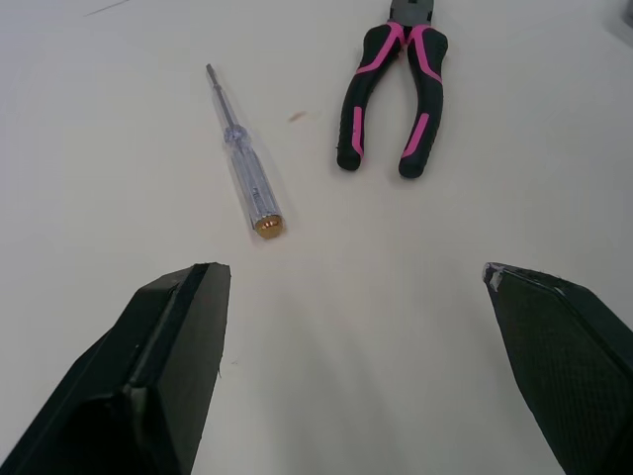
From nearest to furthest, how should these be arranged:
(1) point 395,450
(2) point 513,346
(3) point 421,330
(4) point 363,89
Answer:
1. (2) point 513,346
2. (1) point 395,450
3. (3) point 421,330
4. (4) point 363,89

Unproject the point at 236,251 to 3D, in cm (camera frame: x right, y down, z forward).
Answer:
(-4.1, 0.6, 19.4)

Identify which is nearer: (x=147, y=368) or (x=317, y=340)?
(x=147, y=368)

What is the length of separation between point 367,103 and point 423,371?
143mm

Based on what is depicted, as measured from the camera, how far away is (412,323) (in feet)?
0.56

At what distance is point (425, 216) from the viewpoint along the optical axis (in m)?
0.20

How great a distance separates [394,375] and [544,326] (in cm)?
9.3

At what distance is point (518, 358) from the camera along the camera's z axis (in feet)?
0.28

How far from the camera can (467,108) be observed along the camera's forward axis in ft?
0.74

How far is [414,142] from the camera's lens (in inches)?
7.73

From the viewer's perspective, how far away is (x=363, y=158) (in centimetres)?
21.4

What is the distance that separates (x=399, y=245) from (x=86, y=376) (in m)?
0.15

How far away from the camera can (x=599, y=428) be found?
0.205 ft

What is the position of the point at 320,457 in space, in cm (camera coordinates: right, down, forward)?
(0.1, 8.4, 14.9)

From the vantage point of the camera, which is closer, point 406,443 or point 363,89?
point 406,443

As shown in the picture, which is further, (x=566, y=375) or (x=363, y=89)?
(x=363, y=89)

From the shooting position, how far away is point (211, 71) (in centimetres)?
25.4

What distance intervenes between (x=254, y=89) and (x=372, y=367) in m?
0.18

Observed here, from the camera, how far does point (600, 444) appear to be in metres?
0.06

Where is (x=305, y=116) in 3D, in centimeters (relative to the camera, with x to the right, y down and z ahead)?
(-0.8, -7.3, 23.1)

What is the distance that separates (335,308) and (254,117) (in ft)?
0.42

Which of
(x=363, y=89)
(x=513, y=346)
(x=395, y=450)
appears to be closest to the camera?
(x=513, y=346)

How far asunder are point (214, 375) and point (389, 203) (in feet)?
0.46
